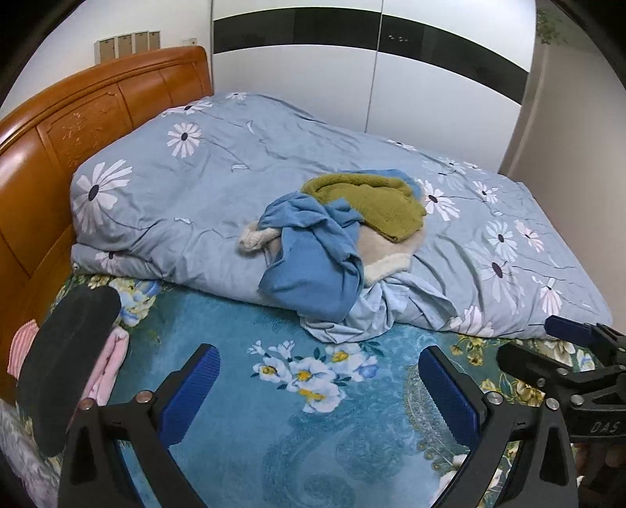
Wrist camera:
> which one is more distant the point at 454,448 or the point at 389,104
The point at 389,104
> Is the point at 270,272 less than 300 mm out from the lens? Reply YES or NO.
NO
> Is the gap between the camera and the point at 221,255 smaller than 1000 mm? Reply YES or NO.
YES
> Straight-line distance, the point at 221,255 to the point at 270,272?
132 mm
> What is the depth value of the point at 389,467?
296 mm
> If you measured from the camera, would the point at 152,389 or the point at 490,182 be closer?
The point at 152,389
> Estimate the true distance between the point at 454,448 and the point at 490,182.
987 mm
